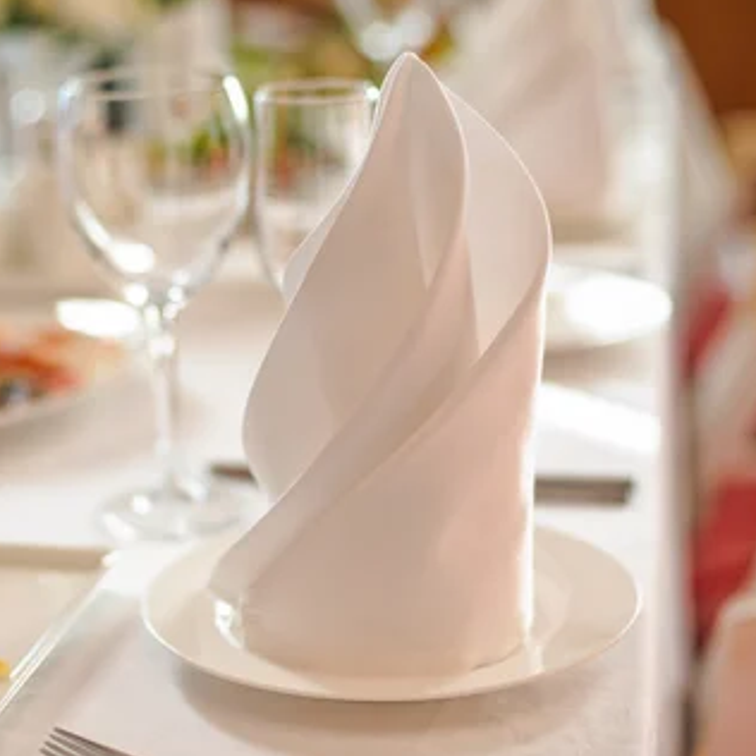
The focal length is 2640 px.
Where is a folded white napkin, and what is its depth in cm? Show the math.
Pixel: (403, 410)
Opposite edges: (360, 668), (446, 89)
Size in the image = sqrt((446 - 360)^2 + (668 - 89)^2) = 585 px
Physical size: about 21.0 cm
Distance from the camera = focal length * physical size / size in the image = 2640 * 21.0 / 585 = 94.8 cm
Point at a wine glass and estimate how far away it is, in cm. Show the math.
Pixel: (159, 242)
Opposite edges: (149, 70), (173, 539)
Size in the image = sqrt((173 - 149)^2 + (539 - 70)^2) = 470 px
Physical size: about 20.2 cm
Distance from the camera = focal length * physical size / size in the image = 2640 * 20.2 / 470 = 113.5 cm
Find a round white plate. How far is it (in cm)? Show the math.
Pixel: (553, 644)
Opposite edges: (161, 639), (635, 616)
Size in the image = sqrt((635 - 161)^2 + (639 - 616)^2) = 475 px
Physical size: about 17.8 cm
Distance from the camera = focal length * physical size / size in the image = 2640 * 17.8 / 475 = 98.9 cm
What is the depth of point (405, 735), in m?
0.94
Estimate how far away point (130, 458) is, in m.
1.28
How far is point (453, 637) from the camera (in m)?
0.94
